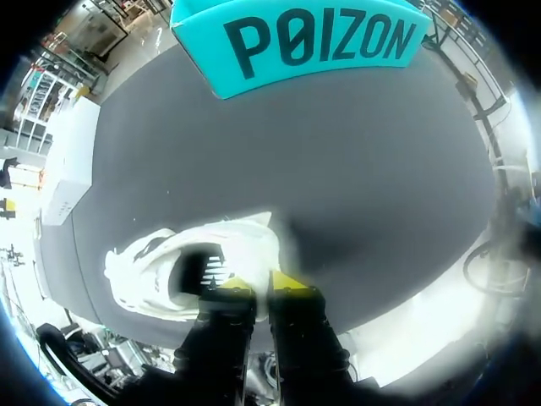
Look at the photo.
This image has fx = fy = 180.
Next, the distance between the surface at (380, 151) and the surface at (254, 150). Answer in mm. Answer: 179 mm
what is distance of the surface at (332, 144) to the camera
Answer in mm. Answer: 216 mm
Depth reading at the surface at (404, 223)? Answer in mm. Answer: 194 mm
